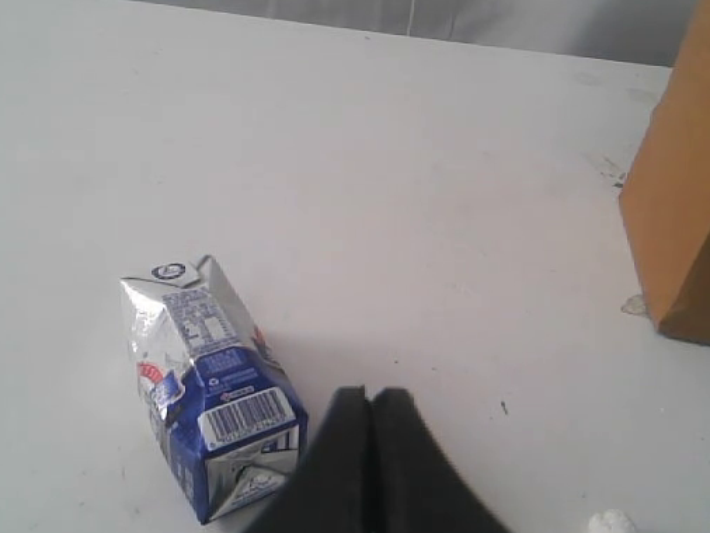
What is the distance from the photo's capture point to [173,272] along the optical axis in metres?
0.302

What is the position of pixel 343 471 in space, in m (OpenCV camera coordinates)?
(-0.001, 0.026, 0.088)

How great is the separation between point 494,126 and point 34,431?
0.418 metres

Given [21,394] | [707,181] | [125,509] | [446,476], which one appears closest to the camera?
[446,476]

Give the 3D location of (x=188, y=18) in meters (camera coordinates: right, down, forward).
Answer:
(-0.162, -0.242, 0.677)

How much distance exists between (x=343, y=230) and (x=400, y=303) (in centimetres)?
7.2

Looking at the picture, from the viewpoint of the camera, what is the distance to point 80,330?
0.333 m

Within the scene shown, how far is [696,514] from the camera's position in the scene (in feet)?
0.959

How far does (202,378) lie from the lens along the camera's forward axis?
0.837 feet

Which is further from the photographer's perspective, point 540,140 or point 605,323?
point 540,140

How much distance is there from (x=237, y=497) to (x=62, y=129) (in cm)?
32.6

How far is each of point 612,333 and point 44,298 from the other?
297 millimetres

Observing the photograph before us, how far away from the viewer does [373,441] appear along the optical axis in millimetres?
96

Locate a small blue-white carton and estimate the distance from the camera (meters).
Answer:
(209, 397), 0.249 meters

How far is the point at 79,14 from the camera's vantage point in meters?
0.649

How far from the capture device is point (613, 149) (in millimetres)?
564

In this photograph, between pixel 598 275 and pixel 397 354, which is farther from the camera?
pixel 598 275

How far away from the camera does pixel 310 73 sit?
0.611 metres
